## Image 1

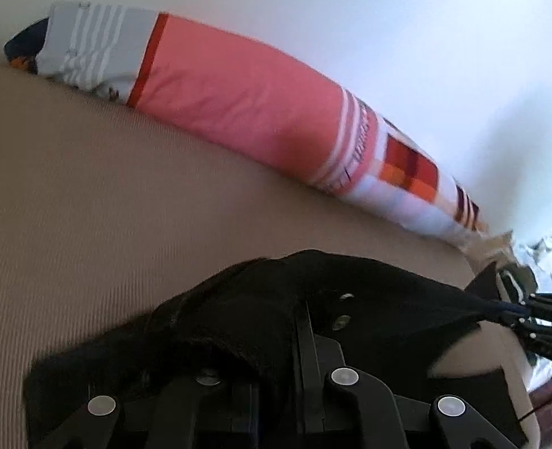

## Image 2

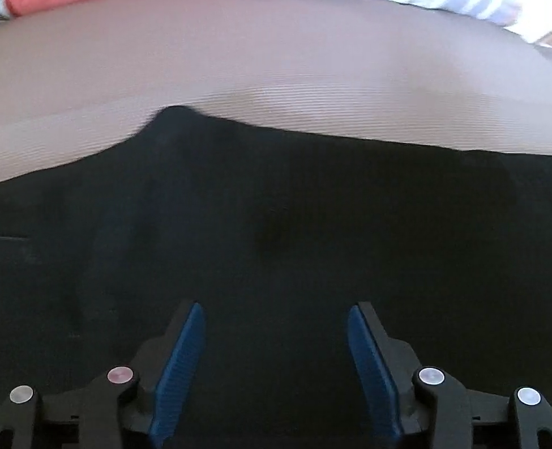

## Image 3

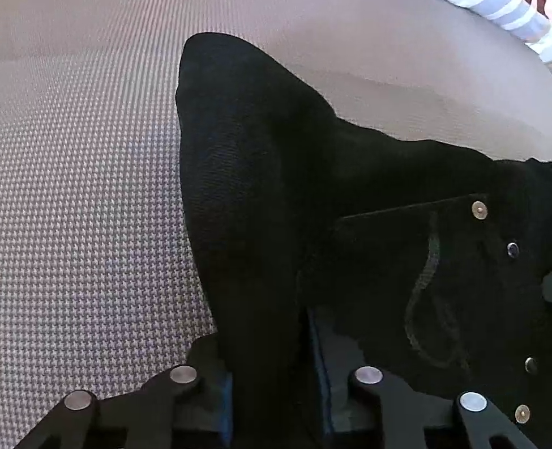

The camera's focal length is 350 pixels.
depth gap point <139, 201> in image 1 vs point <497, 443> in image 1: 28.5 cm
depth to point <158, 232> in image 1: 32.6 cm
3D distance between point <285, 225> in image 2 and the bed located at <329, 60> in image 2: 20.0 cm
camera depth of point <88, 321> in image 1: 22.9 cm
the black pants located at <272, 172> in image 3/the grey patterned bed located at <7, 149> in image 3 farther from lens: the grey patterned bed
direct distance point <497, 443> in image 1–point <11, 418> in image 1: 24.7 cm
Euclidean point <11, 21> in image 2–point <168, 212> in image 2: 43.8 cm
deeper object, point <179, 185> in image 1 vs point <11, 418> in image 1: point <179, 185> in image 1
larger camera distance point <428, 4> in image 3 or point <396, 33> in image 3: point <428, 4> in image 3
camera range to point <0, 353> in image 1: 16.8 cm
